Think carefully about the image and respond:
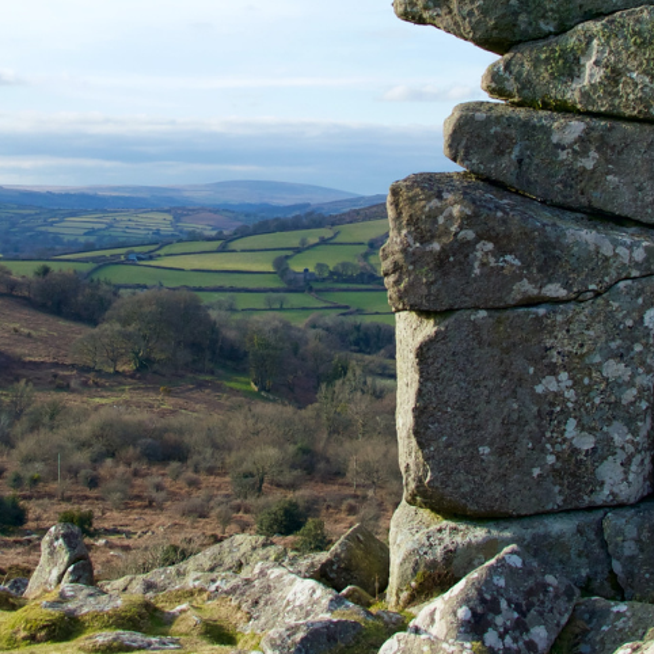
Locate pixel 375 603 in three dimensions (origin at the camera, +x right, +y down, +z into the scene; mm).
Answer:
(515, 2886, 11526)

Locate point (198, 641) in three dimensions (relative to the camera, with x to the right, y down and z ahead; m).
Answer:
(-1.24, 2.98, 10.51)

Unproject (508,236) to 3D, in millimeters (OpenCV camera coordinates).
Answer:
(1934, -973, 10942)

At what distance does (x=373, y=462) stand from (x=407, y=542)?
131 feet

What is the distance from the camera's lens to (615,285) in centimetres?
1105

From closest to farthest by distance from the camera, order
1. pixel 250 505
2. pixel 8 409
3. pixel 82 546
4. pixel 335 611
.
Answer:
pixel 335 611 → pixel 82 546 → pixel 250 505 → pixel 8 409

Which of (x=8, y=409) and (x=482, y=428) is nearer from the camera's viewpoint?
(x=482, y=428)

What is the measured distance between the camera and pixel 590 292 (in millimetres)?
11057

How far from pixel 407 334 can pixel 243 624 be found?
3.45 m

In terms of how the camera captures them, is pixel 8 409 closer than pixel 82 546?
No

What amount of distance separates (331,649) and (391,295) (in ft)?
12.4

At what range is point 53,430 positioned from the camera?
57.7 m

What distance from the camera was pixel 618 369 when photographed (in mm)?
11159

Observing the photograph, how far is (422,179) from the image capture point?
11220 millimetres

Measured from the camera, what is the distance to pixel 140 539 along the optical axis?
3211 cm

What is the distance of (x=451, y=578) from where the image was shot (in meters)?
11.2

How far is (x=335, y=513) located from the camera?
42374 millimetres

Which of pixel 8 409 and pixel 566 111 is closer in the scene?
pixel 566 111

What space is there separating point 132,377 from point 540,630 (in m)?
70.7

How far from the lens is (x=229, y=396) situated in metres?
73.5

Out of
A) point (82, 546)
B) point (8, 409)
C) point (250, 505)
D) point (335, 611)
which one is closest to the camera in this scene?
point (335, 611)

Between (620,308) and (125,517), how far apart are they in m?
33.7

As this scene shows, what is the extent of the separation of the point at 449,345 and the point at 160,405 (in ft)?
193
